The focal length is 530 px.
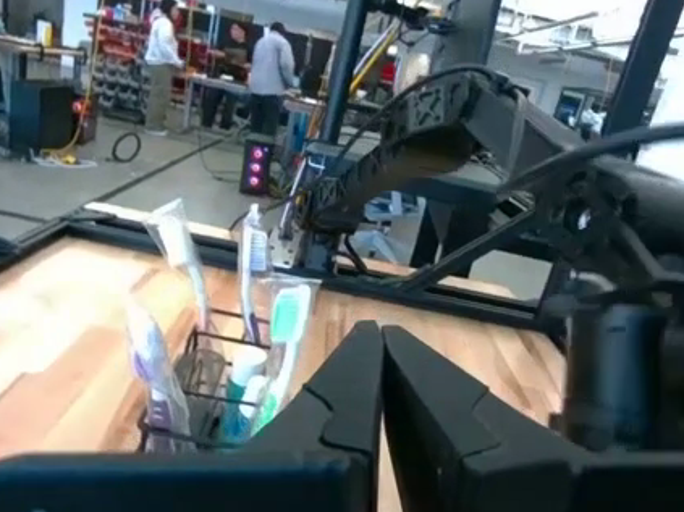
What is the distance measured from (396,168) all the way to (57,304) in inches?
15.59

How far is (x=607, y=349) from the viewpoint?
258mm

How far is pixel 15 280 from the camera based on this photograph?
58.8 cm

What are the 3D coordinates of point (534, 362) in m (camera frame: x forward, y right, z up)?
(0.711, 0.259, -0.144)

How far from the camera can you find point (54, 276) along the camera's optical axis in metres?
0.618

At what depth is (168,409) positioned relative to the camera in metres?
0.271

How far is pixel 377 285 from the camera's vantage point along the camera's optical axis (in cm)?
79.3

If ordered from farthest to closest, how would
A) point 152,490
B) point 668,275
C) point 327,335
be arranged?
1. point 327,335
2. point 668,275
3. point 152,490

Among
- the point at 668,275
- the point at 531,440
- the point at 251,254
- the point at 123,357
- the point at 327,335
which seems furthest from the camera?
the point at 327,335

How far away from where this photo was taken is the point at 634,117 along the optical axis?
0.663 metres

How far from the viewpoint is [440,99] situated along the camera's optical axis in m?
0.440

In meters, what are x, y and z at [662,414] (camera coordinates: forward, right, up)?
(0.244, 0.148, -0.074)

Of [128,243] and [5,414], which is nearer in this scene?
[5,414]

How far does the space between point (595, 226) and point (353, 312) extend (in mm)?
484

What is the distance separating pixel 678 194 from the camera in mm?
265

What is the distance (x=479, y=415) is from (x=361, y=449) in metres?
0.018

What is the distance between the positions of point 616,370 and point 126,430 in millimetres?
354

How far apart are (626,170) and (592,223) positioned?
35 mm

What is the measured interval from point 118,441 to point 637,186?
391mm

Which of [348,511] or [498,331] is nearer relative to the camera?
[348,511]

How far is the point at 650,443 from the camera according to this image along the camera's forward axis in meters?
0.242

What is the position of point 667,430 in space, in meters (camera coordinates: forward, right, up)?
(0.240, 0.149, -0.080)

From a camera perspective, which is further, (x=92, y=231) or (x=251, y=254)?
(x=92, y=231)
